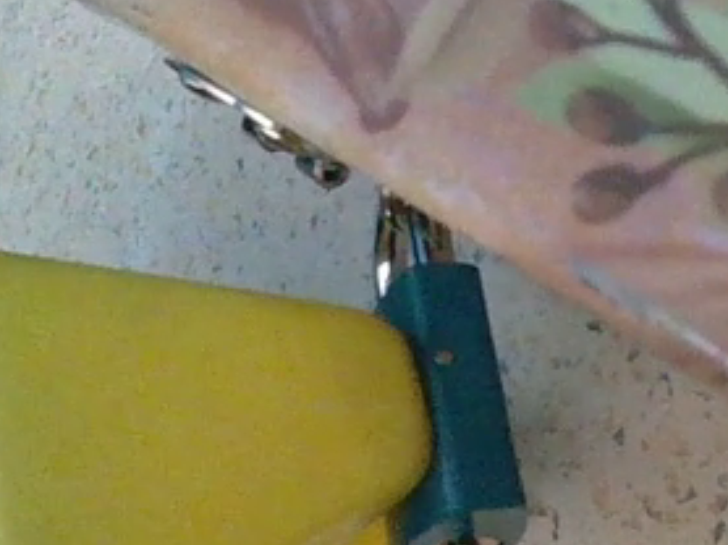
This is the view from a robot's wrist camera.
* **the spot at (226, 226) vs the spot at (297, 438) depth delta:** 16.0 cm
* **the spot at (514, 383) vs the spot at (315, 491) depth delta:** 8.6 cm
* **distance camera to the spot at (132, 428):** 7.4 cm
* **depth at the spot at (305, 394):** 8.2 cm
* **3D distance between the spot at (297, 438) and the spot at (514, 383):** 9.0 cm
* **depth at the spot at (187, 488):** 7.4 cm
